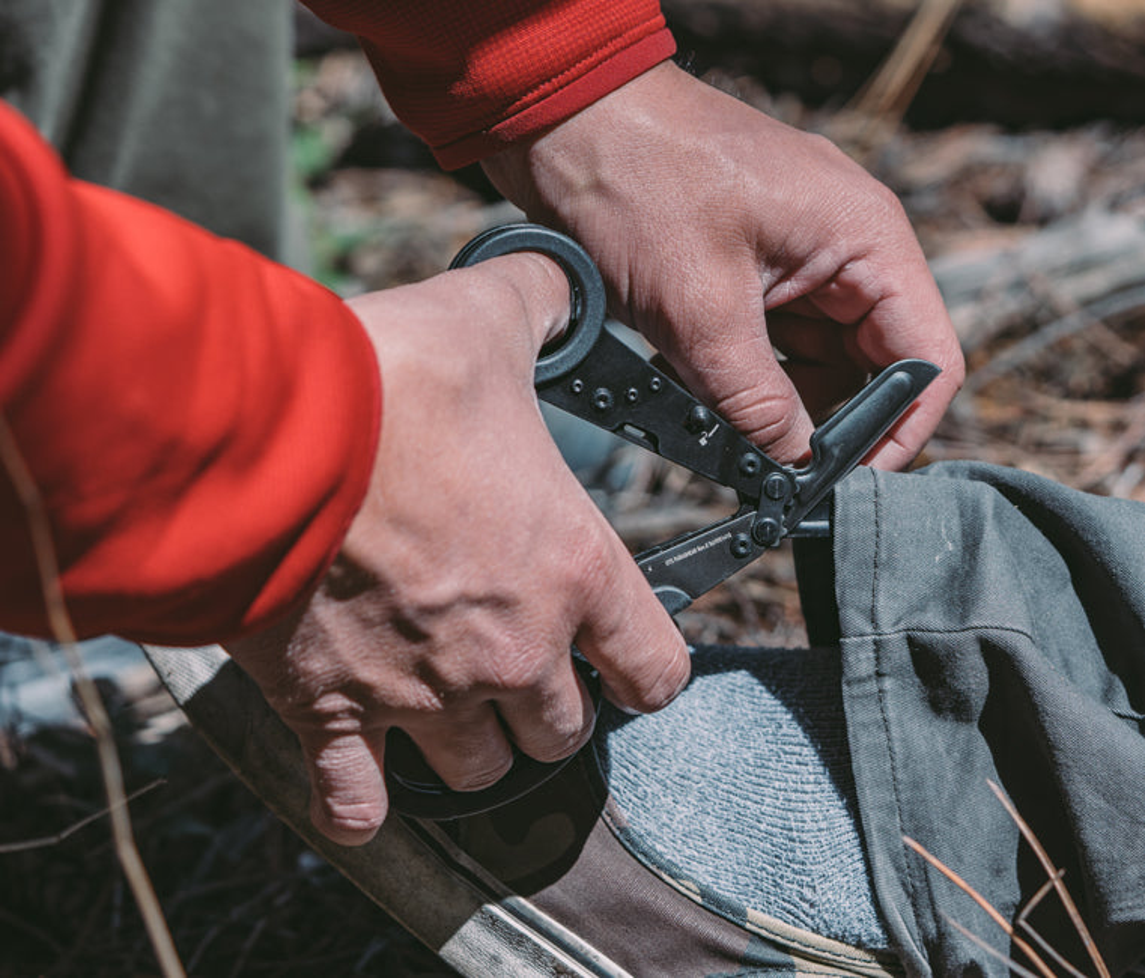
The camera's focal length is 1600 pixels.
Q1. Could you tell me the width of the folding shears, in cm?
A1. 9.1 cm

